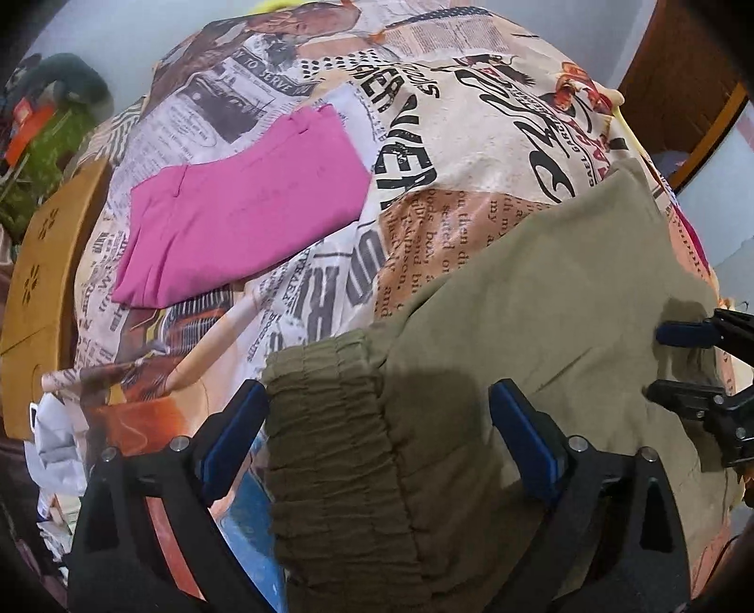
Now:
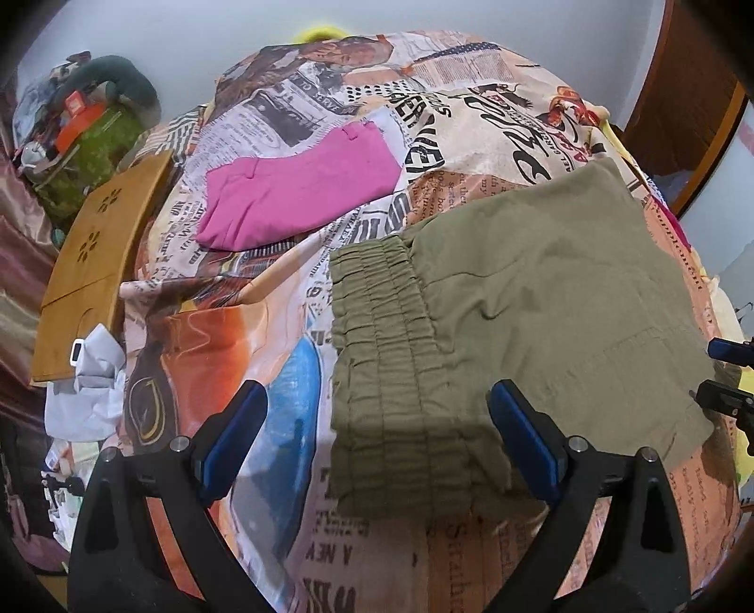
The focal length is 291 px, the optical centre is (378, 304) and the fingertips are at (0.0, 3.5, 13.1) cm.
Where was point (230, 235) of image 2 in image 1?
[150, 288]
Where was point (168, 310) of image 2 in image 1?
[100, 396]
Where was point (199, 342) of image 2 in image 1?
[136, 443]
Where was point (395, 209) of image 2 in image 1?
[360, 257]
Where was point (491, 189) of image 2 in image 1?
[503, 215]
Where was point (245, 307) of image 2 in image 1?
[178, 395]
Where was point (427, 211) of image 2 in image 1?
[410, 261]
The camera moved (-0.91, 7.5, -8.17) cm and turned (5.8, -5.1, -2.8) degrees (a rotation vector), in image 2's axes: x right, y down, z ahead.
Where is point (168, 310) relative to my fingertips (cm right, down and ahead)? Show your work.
Same point in image 1: (100, 396)
Lens distortion: too large to triangulate
Depth ≈ 23.7 cm
Right of the camera ≈ -21.1 cm
Down from the camera ≈ 0.6 cm
From the fingertips = (right, down, depth) − fingertips = (-21.1, 0.6, 23.7) − (0.0, 3.5, 13.1) = (-21.1, -2.9, 10.6) cm
Would closing now pinch that exact spot? no
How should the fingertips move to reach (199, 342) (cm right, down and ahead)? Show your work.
Same point in image 1: (136, 443)
Lens distortion: too large to triangulate
Depth ≈ 22.8 cm
Right of the camera ≈ -16.5 cm
Down from the camera ≈ 3.5 cm
From the fingertips = (right, down, depth) − fingertips = (-16.5, 3.5, 22.8) − (0.0, 3.5, 13.1) = (-16.5, 0.0, 9.7) cm
Would closing now pinch that exact spot? no
